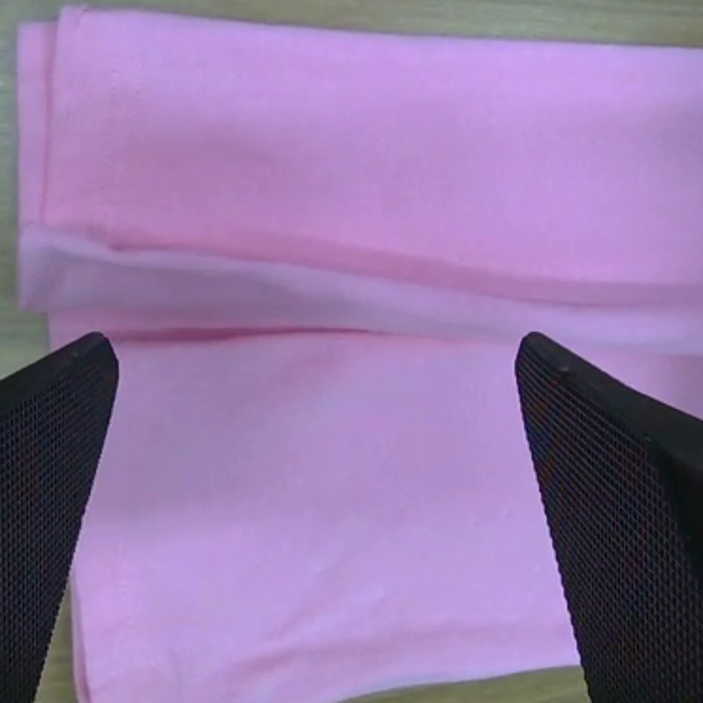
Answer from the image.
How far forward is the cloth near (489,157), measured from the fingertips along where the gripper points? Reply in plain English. The cloth near (489,157): 0.09 metres.
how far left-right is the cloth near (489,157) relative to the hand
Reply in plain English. Approximately 0.05 metres to the right.
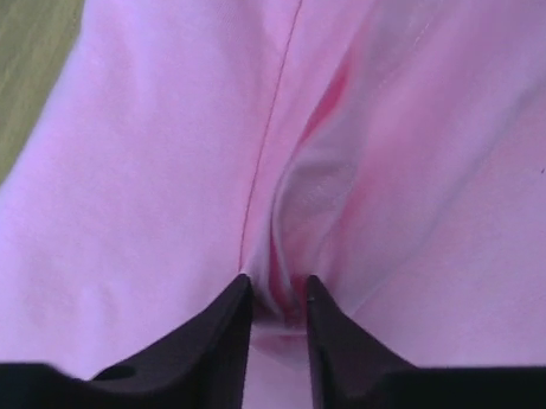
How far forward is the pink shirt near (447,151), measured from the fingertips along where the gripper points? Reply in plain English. The pink shirt near (447,151): 0.03 metres.
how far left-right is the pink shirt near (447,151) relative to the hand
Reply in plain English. Approximately 0.05 metres to the right.
